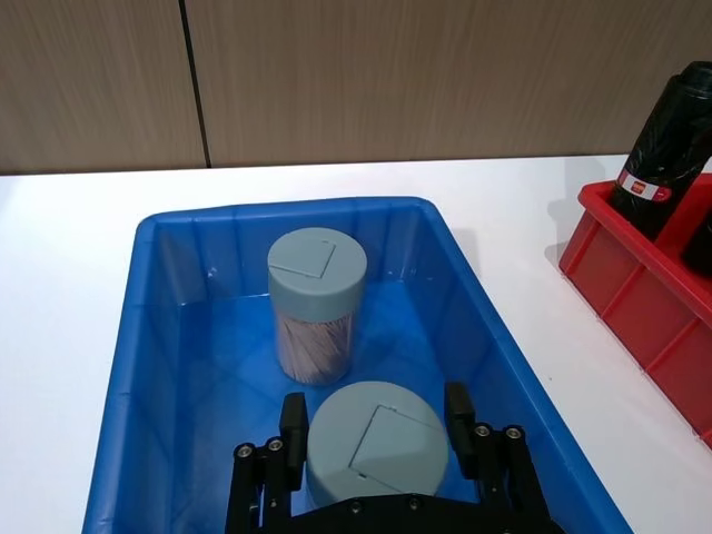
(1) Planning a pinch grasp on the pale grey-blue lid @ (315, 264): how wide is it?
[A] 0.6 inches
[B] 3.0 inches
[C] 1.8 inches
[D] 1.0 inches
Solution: C
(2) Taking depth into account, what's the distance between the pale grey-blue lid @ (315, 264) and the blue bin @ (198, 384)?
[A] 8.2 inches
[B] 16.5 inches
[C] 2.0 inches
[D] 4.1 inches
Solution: D
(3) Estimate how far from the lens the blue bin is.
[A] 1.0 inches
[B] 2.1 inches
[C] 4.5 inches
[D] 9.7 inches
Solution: D
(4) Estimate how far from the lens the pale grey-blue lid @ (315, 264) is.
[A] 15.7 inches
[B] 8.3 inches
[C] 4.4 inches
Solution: B
